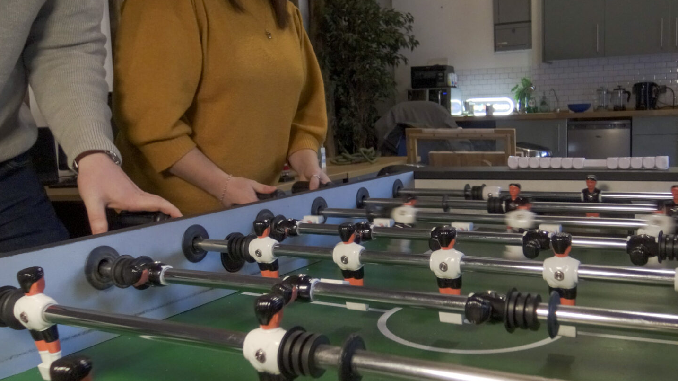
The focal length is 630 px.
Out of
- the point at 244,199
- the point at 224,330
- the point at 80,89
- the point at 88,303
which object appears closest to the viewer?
the point at 224,330

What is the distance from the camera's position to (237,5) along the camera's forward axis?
1.59 meters

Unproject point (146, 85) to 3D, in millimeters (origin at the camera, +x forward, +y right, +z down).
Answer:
(1463, -428, -234)

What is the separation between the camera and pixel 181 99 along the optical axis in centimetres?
147

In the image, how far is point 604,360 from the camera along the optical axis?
718 mm

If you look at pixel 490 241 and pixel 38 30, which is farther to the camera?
pixel 38 30

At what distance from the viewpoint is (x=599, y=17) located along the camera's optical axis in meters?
6.00

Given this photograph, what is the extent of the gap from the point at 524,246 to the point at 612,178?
0.85 metres

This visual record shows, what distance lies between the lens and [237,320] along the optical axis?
94cm

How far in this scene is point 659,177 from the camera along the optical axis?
5.29 feet

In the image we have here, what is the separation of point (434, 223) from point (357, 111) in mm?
5289

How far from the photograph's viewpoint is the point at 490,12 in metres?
7.01

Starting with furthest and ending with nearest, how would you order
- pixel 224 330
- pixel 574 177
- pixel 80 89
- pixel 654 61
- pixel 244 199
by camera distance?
pixel 654 61
pixel 574 177
pixel 244 199
pixel 80 89
pixel 224 330

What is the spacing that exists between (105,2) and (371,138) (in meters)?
3.17

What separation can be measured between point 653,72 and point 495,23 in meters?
1.73

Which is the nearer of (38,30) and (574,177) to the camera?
(38,30)

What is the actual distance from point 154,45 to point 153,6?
9 centimetres

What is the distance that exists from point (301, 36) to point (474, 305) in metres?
1.43

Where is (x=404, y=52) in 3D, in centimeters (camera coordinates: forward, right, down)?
(752, 78, -163)

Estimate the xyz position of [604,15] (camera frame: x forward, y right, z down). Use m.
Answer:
(5.98, 2.57, -1.69)

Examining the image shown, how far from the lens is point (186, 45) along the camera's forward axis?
4.85ft

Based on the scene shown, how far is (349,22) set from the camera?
6.47 meters

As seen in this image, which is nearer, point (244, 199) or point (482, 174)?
point (244, 199)
